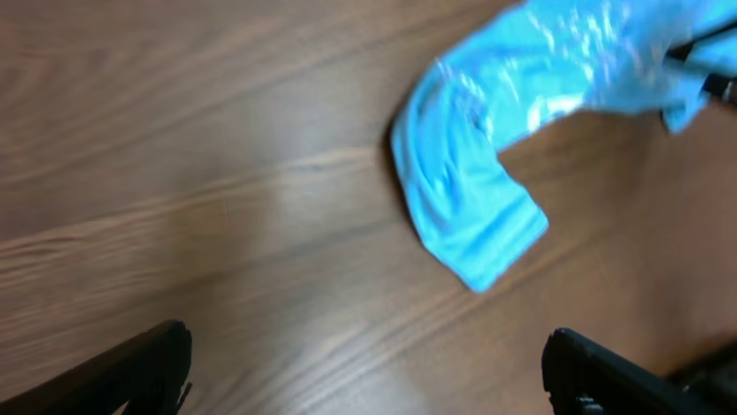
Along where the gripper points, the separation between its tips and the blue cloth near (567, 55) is 322 mm.
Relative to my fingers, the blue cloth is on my right.
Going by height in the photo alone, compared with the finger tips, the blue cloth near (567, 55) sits higher.
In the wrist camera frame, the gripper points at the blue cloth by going up.
